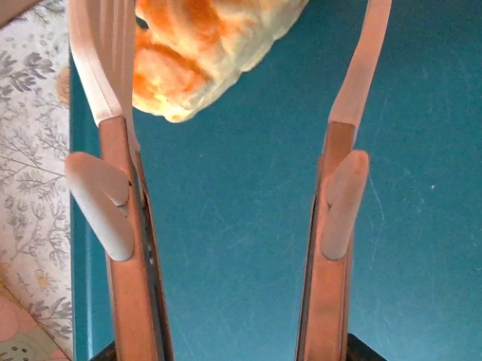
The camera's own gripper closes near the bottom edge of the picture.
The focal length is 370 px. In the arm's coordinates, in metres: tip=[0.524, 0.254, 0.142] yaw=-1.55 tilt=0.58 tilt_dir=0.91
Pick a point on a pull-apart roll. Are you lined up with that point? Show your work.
Pull-apart roll: at (196, 42)
Where the gripper would land: (233, 353)
Offset right in the picture ≈ -0.052 m
Offset up in the picture ≈ 0.109 m
Picture right, in the arm's axes = (cos(yaw), sin(yaw)) = (cos(-1.55), sin(-1.55)) = (0.021, -1.000)
Picture up, in the arm's axes = (-sin(yaw), cos(yaw)) = (1.000, 0.021)
Move = offset right * picture right + offset up * picture up = -0.052 * (0.021, -1.000) + 0.109 * (1.000, 0.021) = (0.108, 0.054) m
Goal = tip + move = (0.524, 0.254) + (0.108, 0.054) = (0.632, 0.308) m
Distance to move = sqrt(0.108^2 + 0.054^2) = 0.121 m
Lined up (within 0.02 m)? 0.121 >= 0.02, so no
